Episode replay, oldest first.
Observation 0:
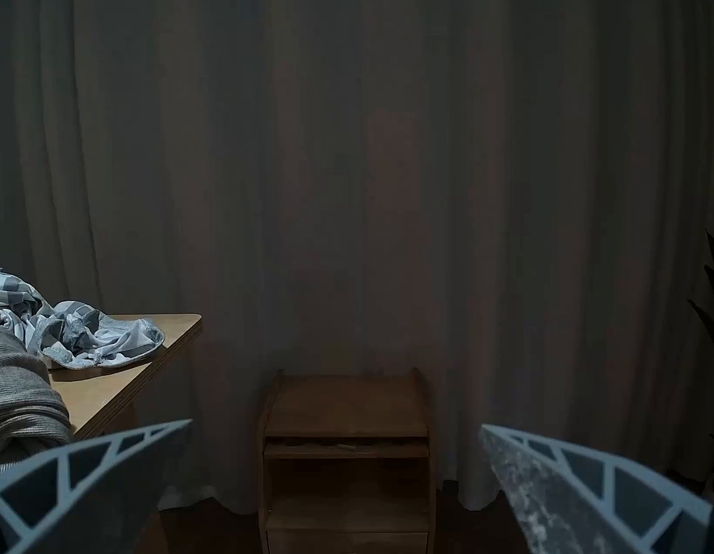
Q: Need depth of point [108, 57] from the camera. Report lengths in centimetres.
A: Close to 94.0 cm.
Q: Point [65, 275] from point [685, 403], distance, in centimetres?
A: About 175.1 cm, straight-line.
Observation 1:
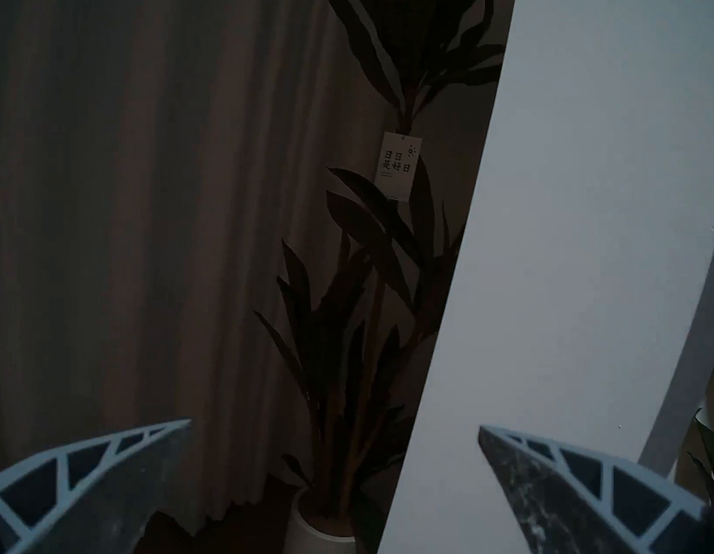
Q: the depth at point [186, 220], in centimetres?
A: Approximately 88.7 cm.
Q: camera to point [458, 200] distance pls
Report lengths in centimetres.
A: Close to 115.8 cm.
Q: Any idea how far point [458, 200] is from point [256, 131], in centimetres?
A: approx 55.5 cm
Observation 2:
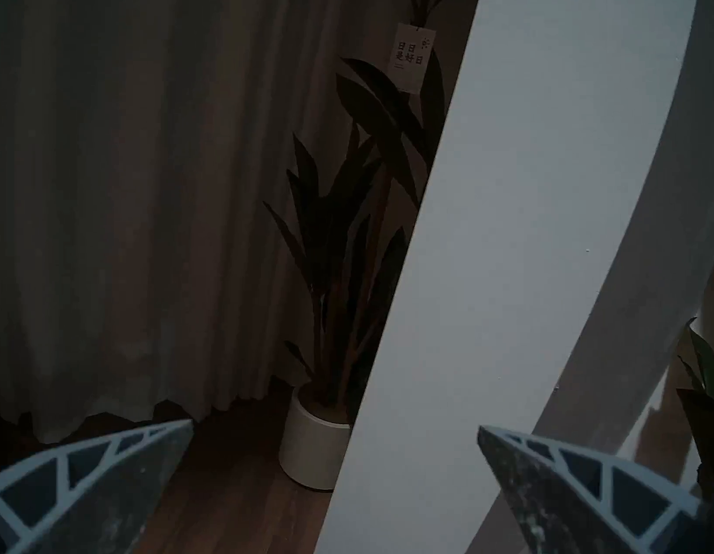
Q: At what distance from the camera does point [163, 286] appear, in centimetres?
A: Depth: 100.5 cm.
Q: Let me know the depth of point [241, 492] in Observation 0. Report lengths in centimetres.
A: Roughly 118.2 cm.
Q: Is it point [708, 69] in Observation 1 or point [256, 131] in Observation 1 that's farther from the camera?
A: point [256, 131] in Observation 1
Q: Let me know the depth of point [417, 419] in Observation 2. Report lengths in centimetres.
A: It's about 47.2 cm away.
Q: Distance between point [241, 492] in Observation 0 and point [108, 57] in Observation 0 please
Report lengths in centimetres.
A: My estimate is 122.3 cm.
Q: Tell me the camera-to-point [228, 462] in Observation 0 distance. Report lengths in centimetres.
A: Point [228, 462] in Observation 0 sits about 118.3 cm away.
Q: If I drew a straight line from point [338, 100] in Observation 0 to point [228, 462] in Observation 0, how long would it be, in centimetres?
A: roughly 103.2 cm
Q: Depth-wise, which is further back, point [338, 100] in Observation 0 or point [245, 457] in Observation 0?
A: It would be point [245, 457] in Observation 0.
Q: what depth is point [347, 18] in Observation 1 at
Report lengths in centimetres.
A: 86.3 cm or so.
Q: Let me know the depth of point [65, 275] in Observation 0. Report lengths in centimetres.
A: Somewhere near 101.4 cm.
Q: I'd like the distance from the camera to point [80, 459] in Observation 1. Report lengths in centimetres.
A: Approximately 7.4 cm.
